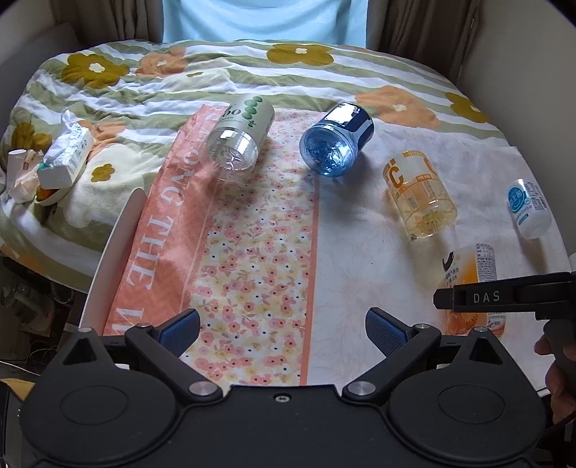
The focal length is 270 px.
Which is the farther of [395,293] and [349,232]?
[349,232]

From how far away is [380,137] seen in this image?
345mm

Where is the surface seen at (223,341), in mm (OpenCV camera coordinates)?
(-49, 76, 210)

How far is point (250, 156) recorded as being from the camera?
27.6 cm

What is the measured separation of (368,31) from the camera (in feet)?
3.359

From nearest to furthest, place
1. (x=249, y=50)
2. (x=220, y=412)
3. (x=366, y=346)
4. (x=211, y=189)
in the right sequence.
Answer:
(x=220, y=412) < (x=366, y=346) < (x=211, y=189) < (x=249, y=50)

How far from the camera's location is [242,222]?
268 mm

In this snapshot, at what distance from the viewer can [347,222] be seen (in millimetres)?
271

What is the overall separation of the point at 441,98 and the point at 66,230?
1288 mm

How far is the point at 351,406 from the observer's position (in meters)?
0.055

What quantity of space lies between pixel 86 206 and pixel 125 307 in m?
0.439

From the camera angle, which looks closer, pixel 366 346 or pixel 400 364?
pixel 400 364

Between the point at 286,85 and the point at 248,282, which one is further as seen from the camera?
the point at 286,85

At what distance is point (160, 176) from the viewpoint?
284mm

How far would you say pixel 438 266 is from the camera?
25.0 cm

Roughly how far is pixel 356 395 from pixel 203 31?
1673 millimetres

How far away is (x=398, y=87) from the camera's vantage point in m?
0.774

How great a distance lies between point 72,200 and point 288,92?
0.674 metres

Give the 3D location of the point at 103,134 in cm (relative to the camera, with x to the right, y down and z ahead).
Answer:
(-55.5, -35.6, 63.3)

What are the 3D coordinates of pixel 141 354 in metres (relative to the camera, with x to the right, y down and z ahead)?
(-0.046, 0.034, 0.074)

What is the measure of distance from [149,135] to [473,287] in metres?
0.777

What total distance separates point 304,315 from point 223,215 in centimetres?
13.1

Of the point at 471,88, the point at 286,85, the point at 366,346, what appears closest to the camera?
the point at 366,346
